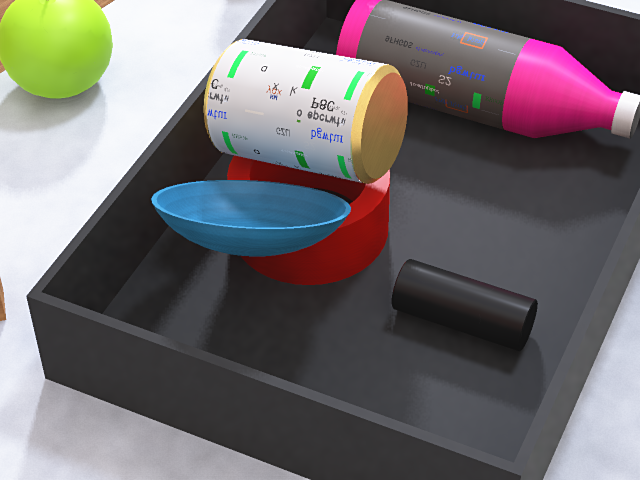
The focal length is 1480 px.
Estimate, in the real 3D scene, the distance from the point at (566, 331) to the cylinder near (464, 304). Measure in inches. A rough figure will do. Format: JSON
Answer: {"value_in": 3}
Camera distance of the bowl near (250, 212), in inches? A rough figure will do. Format: JSON
Answer: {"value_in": 36}
depth from camera for the can near (306, 110)
Measure in inches. A rough figure will do. Format: JSON
Answer: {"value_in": 35}
What is the distance between the camera and the point at (396, 305), in inches? A rough figure will do. Format: JSON
Answer: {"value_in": 36}
Distance of the bottle near (485, 72) from the lens, in inches? A rough figure will do. Format: JSON
Answer: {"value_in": 40}
Find the real distance, not the image one, between the bottle near (485, 72) and the can near (306, 110). Measure in inches. A rough figure will do. Format: JSON
Answer: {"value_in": 7}
Camera distance of the cylinder near (464, 304), in inches? A rough figure will do. Format: JSON
Answer: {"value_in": 35}
